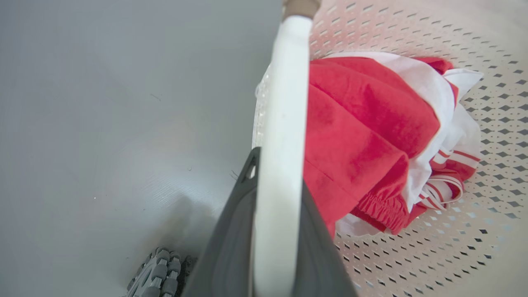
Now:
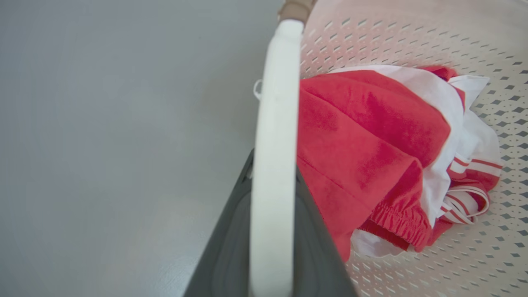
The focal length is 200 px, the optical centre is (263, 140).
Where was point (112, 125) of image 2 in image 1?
out of view
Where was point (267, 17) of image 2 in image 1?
out of view
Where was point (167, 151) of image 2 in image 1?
out of view
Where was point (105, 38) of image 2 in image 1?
out of view
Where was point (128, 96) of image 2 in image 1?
out of view
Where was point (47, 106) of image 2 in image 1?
out of view
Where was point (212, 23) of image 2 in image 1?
out of view
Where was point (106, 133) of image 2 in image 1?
out of view
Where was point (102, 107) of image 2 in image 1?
out of view
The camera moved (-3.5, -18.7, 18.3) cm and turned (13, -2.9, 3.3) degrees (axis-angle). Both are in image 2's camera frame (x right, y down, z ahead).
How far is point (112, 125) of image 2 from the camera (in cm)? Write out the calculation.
In image 1: out of view, so can't triangulate
Depth ~ 17.7 cm
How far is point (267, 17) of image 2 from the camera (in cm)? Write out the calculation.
In image 1: out of view, so can't triangulate
Depth ~ 20.8 cm
